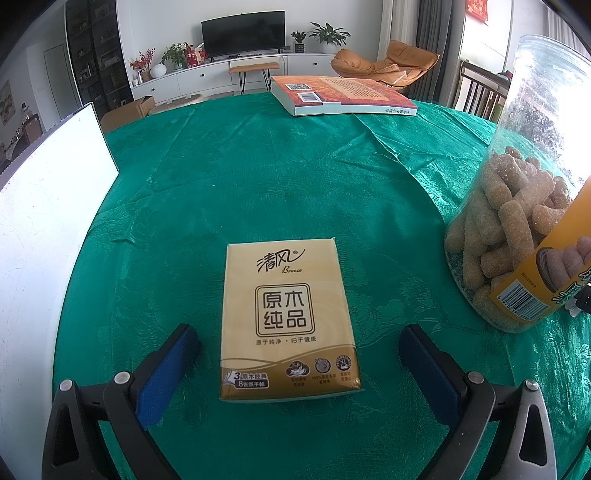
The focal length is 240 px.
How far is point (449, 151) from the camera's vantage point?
24.7 centimetres

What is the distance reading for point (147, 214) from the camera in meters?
0.17

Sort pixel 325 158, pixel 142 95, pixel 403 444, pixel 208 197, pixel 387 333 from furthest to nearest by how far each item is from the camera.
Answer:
pixel 142 95 > pixel 325 158 > pixel 208 197 > pixel 387 333 > pixel 403 444

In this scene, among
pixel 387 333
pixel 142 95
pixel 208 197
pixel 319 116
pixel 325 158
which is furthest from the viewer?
pixel 142 95

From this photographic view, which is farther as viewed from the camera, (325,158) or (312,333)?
(325,158)

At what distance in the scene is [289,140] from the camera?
9.39 inches

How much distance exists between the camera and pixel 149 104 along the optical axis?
6.370ft

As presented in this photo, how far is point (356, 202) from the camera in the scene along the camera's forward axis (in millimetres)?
173

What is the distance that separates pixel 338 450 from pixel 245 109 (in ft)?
1.28

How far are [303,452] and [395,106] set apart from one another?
0.41 m

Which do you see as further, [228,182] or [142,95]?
[142,95]

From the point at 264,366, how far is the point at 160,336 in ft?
0.23

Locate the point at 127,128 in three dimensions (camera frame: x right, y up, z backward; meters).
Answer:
(-0.319, 0.220, -0.333)

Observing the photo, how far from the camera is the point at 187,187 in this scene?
0.623ft

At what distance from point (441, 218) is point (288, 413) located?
17.2 cm

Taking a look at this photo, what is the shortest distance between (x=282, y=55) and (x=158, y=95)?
1.45 m

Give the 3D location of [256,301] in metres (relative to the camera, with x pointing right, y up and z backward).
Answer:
(-0.016, -0.025, -0.095)

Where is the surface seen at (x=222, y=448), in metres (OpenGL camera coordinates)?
(-0.034, -0.092, -0.072)

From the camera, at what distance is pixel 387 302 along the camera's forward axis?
12.0 centimetres

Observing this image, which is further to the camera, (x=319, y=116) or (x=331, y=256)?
(x=319, y=116)

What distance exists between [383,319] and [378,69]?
1936 millimetres

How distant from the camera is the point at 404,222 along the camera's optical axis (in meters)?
0.16

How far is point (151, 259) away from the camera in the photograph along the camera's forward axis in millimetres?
140
